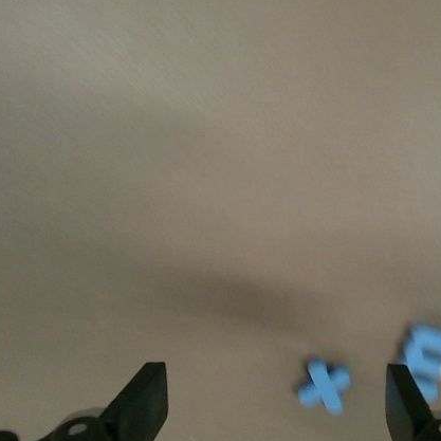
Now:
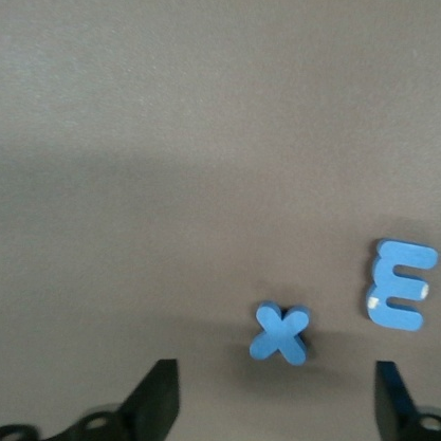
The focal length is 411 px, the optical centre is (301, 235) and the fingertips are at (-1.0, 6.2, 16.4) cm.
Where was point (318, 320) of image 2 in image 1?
[357, 383]
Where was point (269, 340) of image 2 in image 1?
[316, 391]
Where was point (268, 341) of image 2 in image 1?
[315, 392]
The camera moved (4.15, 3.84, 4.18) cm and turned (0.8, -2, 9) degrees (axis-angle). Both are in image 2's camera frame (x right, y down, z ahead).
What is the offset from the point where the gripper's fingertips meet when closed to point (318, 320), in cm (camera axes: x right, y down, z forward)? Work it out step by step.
Match in image 1: (357, 383)
Lens distortion: small
Without the rotation = (357, 383) rotated by (-0.8, 2, -9) degrees = (395, 379)
Shift in x = 395 - 318 = 77 px
Pixels from centre = 395 - 301 = 94 px
Depth = (focal length * move right - pixels from centre * move ahead) / shift = (411 * 4.15 - 94 * 4.18) / 77 = (1705.65 - 392.92) / 77 = 1312.73 / 77 = 17.0 cm
Right of the camera = (x - centre x) * depth / focal length = (318 - 301) * 17.0 / 411 = 0.7 cm
Down from the camera = (y - centre y) * depth / focal length = (320 - 235) * 17.0 / 411 = 3.5 cm
Offset = (right, down, depth) - fingertips = (0.7, 3.5, 17.0) - (-1.0, 6.2, 16.4) = (1.7, -2.7, 0.6) cm
Would the fingertips close on that exact spot? no
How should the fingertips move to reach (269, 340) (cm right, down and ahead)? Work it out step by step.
Match in image 1: (316, 391)
Lens distortion: small
Without the rotation = (316, 391) rotated by (-0.8, 2, -9) degrees = (355, 393)
Shift in x = 355 - 269 = 86 px
Pixels from centre = 355 - 301 = 54 px
Depth = (focal length * move right - pixels from centre * move ahead) / shift = (411 * 4.15 - 54 * 4.18) / 86 = (1705.65 - 225.72) / 86 = 1479.93 / 86 = 17.2 cm
Right of the camera = (x - centre x) * depth / focal length = (269 - 301) * 17.2 / 411 = -1.3 cm
Down from the camera = (y - centre y) * depth / focal length = (340 - 235) * 17.2 / 411 = 4.4 cm
Offset = (right, down, depth) - fingertips = (-1.3, 4.4, 17.2) - (-1.0, 6.2, 16.4) = (-0.3, -1.8, 0.8) cm
Would the fingertips close on that exact spot? maybe
